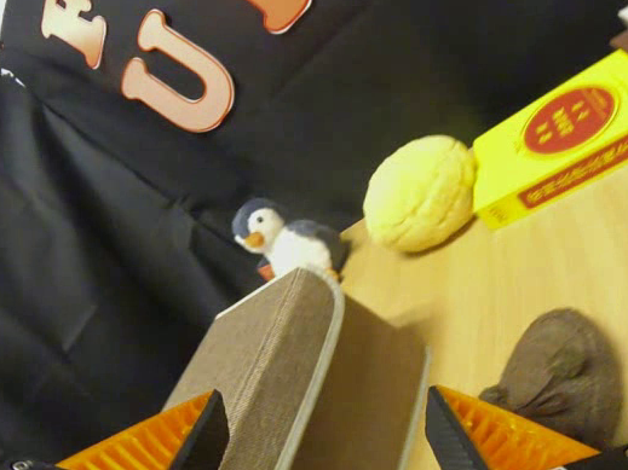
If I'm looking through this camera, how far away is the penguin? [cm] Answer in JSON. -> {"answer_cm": 67.9}
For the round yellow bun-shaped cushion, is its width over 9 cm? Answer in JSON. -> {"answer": true}
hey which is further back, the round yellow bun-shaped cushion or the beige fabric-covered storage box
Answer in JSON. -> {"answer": "round yellow bun-shaped cushion"}
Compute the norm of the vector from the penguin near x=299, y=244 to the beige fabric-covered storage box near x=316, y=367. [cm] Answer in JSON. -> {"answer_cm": 42.1}
